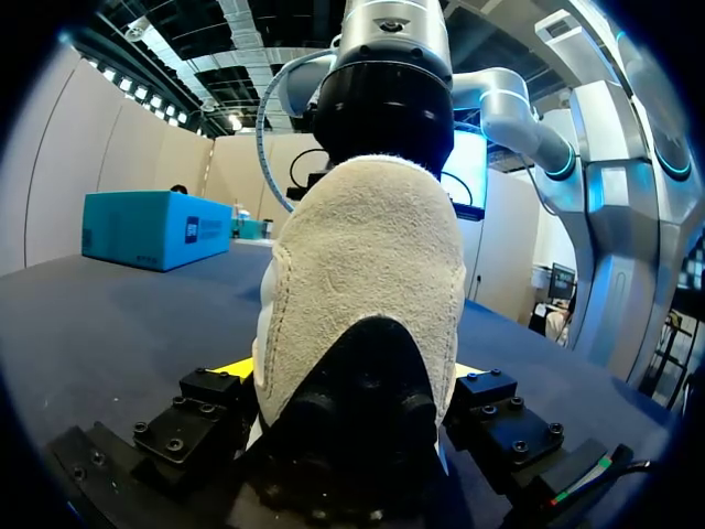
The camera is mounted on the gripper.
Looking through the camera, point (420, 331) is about 7 centimetres away.
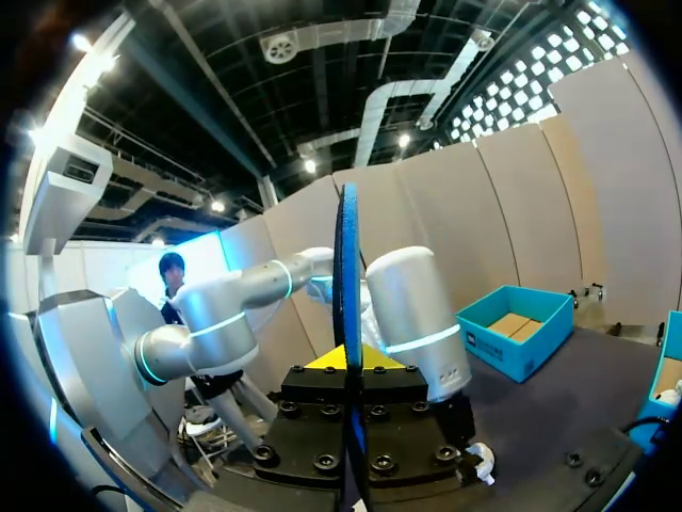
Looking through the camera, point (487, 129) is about 426 centimetres away.
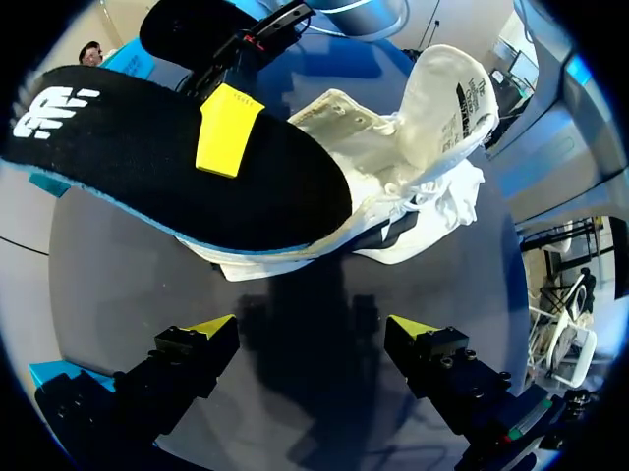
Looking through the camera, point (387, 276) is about 19 centimetres away.
